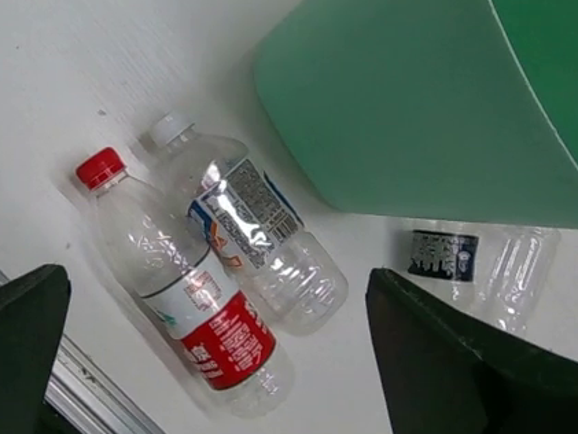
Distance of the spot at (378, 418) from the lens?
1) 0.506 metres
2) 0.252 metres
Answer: 1
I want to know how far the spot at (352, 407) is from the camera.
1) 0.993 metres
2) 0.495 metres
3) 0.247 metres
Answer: 2
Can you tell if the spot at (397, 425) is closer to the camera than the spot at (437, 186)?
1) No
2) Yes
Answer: 2
